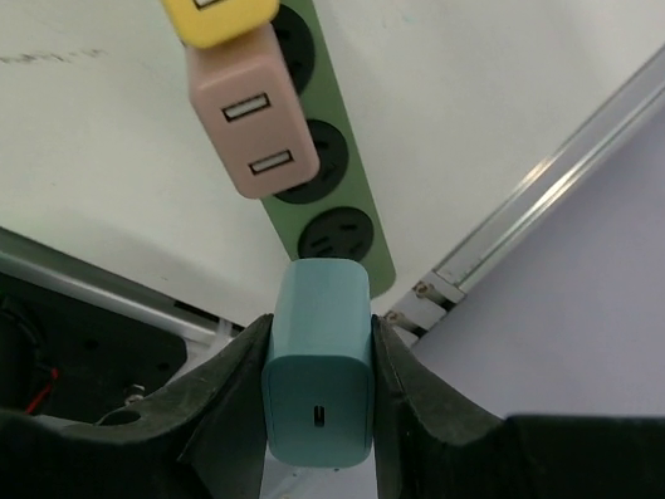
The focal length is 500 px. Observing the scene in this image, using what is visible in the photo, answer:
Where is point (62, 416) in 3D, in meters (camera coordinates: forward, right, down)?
(0.033, -0.018, 0.011)

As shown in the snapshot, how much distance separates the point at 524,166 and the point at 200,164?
18.9cm

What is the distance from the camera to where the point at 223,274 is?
10.31 inches

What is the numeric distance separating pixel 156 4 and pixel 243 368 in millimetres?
144

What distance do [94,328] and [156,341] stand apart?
3.2cm

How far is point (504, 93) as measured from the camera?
0.833 feet

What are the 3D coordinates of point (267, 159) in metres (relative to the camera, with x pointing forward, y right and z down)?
(0.142, -0.019, -0.026)

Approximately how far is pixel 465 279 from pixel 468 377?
0.233ft

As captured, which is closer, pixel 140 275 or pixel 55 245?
pixel 55 245

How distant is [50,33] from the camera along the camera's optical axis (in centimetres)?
16.9

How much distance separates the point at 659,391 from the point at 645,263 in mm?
78

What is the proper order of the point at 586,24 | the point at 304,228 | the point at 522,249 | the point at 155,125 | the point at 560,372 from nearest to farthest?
1. the point at 155,125
2. the point at 304,228
3. the point at 586,24
4. the point at 560,372
5. the point at 522,249

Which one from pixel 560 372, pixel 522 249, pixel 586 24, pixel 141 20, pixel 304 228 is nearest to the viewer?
pixel 141 20

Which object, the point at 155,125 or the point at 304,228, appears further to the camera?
the point at 304,228

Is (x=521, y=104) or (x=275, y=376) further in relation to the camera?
(x=521, y=104)

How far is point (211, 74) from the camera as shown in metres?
0.121

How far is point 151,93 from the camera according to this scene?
0.193m

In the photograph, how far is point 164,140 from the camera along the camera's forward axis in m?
0.206

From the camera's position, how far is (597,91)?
0.275 metres

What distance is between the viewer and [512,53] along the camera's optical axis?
24.0 cm

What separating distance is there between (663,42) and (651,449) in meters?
0.315

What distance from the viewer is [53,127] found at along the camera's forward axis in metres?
0.188

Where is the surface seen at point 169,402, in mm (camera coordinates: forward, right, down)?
(71, -24, 22)
